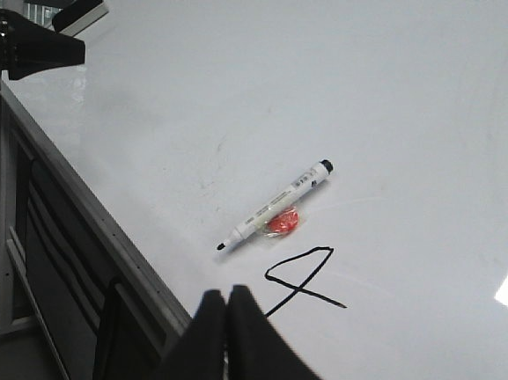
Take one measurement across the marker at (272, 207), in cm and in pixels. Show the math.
True span ≈ 13.3 cm
Endpoints: (219, 249), (330, 163)
Span in pixels = sqrt((330 - 219)^2 + (249 - 163)^2) = 140 px
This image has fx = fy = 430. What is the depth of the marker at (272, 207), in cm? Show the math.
Depth = focal length * true span / span in pixels = 430 * 13.3 / 140 = 40.9 cm
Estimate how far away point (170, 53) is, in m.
0.663
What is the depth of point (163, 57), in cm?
66.3
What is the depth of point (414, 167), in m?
0.382
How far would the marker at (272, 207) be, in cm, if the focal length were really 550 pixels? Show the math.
Depth = focal length * true span / span in pixels = 550 * 13.3 / 140 = 52.2 cm
